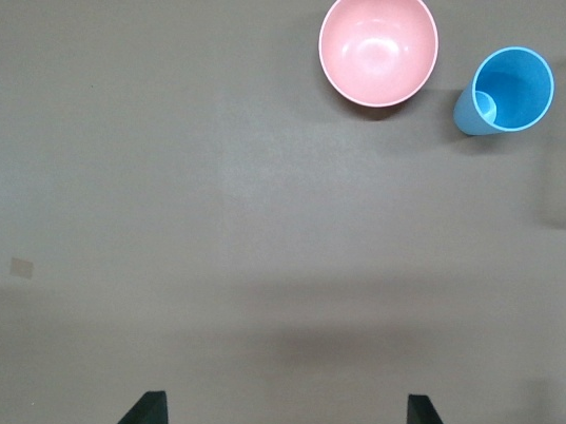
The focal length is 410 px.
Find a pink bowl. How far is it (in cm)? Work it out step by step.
Location: (379, 44)
Endpoints: (319, 53), (436, 53)
Span in pixels = 436 - 319 = 117 px
Real span: about 13.5 cm
Depth = focal length * real span / span in pixels = 410 * 13.5 / 117 = 47.3 cm
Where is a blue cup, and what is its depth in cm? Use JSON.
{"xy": [508, 95], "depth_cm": 48.1}
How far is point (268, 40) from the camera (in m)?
0.512
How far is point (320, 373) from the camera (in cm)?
56.2
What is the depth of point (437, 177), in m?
0.529
